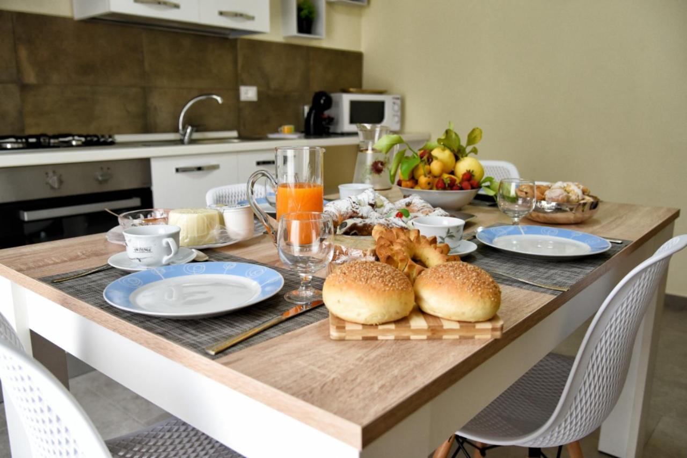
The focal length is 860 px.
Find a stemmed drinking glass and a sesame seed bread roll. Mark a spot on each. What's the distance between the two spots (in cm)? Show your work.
Stemmed drinking glass: at (305, 250), depth ~ 121.0 cm
Sesame seed bread roll: at (458, 292), depth ~ 109.4 cm
Gap across the image ~ 20.6 cm
Depth gap = 121.0 - 109.4 = 11.6 cm
Total distance = sqrt(gap across the image**2 + depth gap**2) = sqrt(20.6**2 + 11.6**2) = 23.6 cm
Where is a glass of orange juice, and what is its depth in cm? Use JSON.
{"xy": [291, 184], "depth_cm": 160.4}
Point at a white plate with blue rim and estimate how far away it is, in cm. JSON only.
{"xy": [193, 290], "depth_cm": 126.3}
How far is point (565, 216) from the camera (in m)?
1.809
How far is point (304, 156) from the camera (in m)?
1.609
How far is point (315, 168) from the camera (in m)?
1.626
